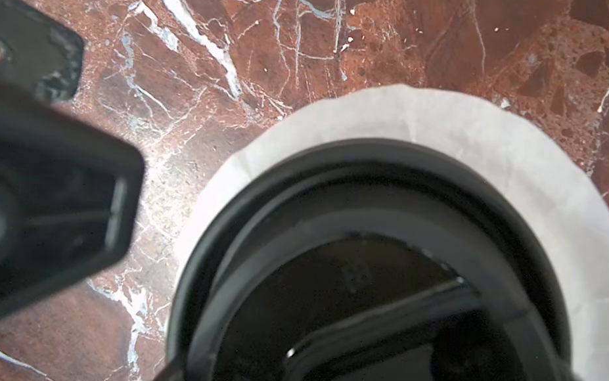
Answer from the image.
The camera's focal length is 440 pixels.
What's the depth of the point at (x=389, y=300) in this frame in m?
0.086
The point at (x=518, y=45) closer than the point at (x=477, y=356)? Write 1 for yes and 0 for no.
0
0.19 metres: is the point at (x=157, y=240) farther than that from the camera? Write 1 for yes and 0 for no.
1
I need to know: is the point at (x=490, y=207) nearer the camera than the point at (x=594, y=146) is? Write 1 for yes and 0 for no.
1
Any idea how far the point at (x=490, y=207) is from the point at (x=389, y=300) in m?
0.028
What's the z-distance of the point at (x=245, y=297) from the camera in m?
0.090
